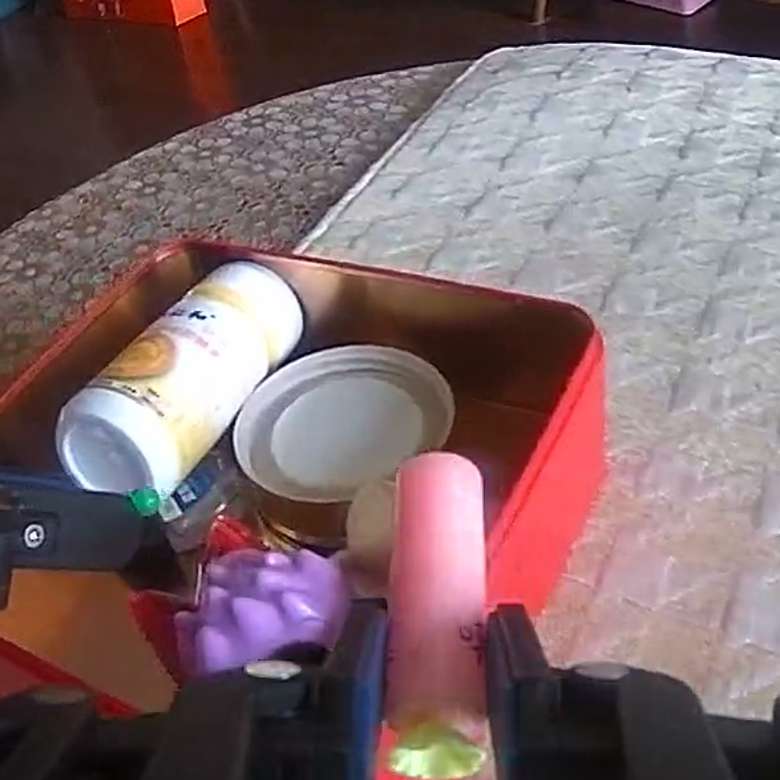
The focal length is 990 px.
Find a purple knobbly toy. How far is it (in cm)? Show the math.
Location: (263, 602)
Opposite edges: (174, 623), (347, 587)
Size in the image = sqrt((347 - 174)^2 + (623 - 587)^2) = 177 px
Real size: about 4.8 cm
Distance from the camera = focal length * real size / size in the image = 990 * 4.8 / 177 = 26.8 cm
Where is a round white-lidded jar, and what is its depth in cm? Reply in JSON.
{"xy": [138, 428], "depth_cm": 29.5}
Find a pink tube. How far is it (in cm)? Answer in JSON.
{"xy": [441, 560], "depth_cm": 14.9}
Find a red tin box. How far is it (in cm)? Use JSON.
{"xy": [522, 362], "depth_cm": 34.0}
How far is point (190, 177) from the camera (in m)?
0.561
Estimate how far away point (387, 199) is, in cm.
50.1
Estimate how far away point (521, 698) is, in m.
0.100
